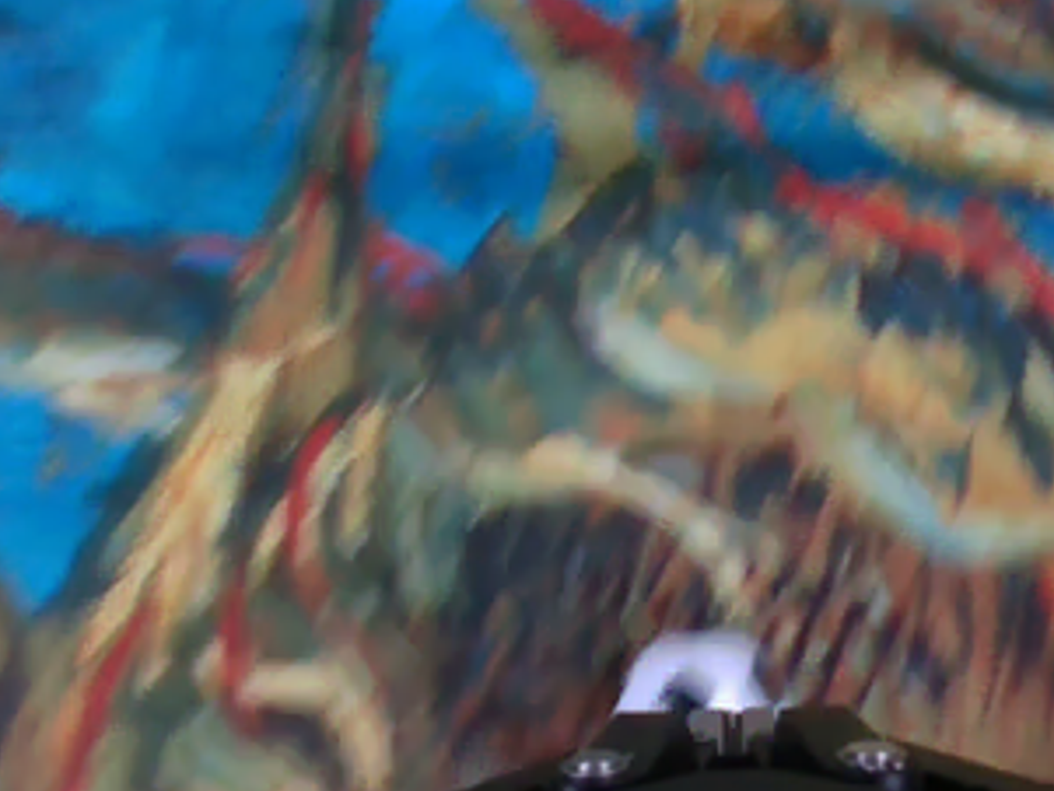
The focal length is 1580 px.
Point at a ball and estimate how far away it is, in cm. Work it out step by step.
Position in the image: (684, 677)
Edges: (627, 673), (753, 668)
Size in pixels = sqrt((753 - 627)^2 + (673 - 668)^2) = 126 px
Actual size: about 2.5 cm
Distance = focal length * actual size / size in pixels = 1580 * 2.5 / 126 = 31.3 cm
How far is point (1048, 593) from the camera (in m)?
0.331
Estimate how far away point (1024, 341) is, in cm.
32.9
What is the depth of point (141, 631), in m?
0.338
